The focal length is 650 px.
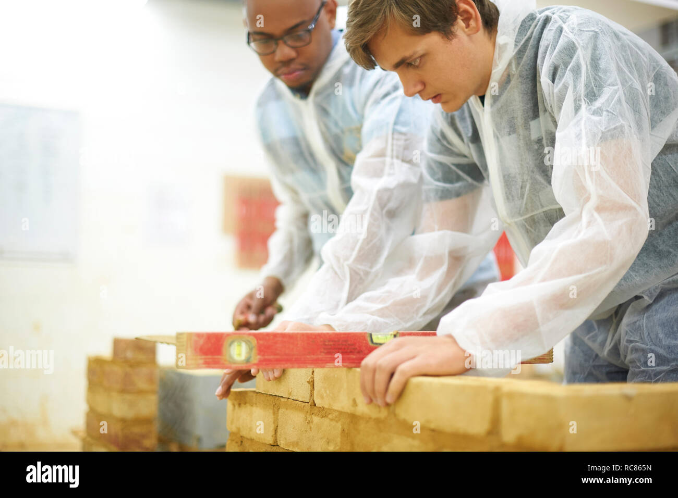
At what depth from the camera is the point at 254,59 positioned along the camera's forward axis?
170 inches

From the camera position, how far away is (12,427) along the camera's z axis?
3.49 metres

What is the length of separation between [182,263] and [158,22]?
1.48m

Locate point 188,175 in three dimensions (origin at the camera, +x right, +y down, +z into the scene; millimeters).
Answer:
(-955, -464, 4105)

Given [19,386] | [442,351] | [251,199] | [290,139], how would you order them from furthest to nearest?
[251,199] → [19,386] → [290,139] → [442,351]

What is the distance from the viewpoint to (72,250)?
3.84 meters

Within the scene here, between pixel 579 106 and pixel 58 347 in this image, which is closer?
pixel 579 106

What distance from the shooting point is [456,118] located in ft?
4.58

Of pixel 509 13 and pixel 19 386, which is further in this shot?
pixel 19 386

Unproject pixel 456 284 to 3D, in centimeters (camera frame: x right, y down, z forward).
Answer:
(27, 8, 149)

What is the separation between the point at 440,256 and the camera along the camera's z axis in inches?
56.7

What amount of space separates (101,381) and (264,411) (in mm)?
1663

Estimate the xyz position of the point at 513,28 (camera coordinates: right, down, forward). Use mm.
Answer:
(319, -403, 1188)

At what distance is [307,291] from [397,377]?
62 centimetres

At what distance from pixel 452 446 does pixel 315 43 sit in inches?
48.9

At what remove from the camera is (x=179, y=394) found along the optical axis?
2.65 metres

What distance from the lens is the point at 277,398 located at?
4.54 feet

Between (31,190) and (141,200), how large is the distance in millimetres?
617

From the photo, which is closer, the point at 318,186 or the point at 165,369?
the point at 318,186

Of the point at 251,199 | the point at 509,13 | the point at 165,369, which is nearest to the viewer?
the point at 509,13

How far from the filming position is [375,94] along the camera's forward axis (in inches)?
67.5

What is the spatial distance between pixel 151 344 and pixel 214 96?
2.07m

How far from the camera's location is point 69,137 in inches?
153
